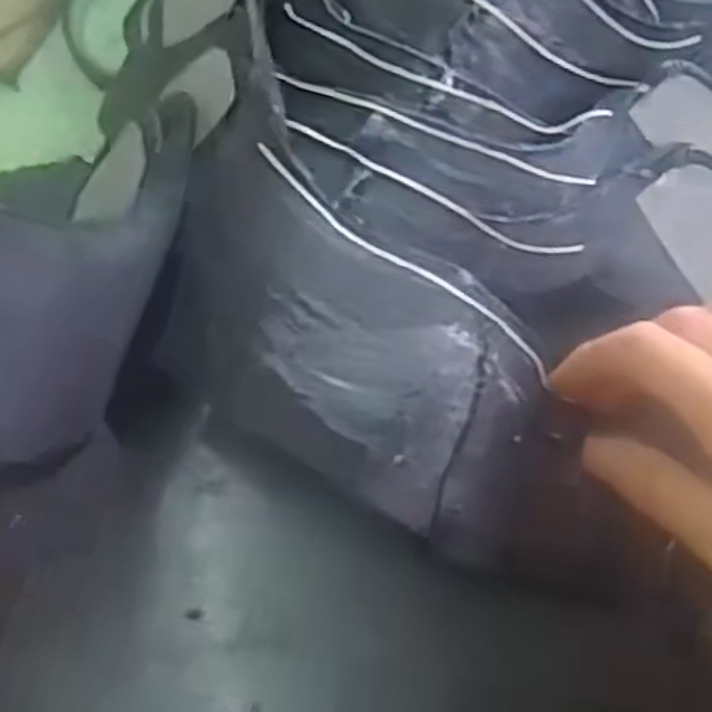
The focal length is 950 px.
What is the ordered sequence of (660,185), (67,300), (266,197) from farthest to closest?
(660,185) > (266,197) > (67,300)

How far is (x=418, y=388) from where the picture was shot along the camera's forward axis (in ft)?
0.93

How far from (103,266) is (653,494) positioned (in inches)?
6.97

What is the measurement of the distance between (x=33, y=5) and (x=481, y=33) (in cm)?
21.9

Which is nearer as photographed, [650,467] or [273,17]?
[650,467]

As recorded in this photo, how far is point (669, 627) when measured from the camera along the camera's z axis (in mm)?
318

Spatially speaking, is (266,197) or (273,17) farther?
(273,17)

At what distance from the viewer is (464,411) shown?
290mm

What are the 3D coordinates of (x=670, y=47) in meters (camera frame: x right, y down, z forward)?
(0.126, -0.123, 0.362)

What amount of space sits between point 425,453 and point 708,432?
83 mm

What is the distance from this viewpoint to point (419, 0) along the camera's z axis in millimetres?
339

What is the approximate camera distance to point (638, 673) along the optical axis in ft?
1.04

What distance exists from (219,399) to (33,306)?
0.206ft

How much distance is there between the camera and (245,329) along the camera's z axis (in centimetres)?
29.5

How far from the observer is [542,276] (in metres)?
0.33

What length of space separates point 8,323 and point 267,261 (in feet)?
0.26

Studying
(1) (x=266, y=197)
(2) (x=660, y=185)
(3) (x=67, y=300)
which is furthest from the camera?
(2) (x=660, y=185)

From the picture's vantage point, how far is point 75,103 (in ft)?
1.42

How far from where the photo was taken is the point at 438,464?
0.29 metres

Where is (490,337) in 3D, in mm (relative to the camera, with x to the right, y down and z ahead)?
(44, -6, 301)

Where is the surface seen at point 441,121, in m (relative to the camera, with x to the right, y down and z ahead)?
(0.029, -0.079, 0.315)

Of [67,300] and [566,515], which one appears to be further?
[566,515]
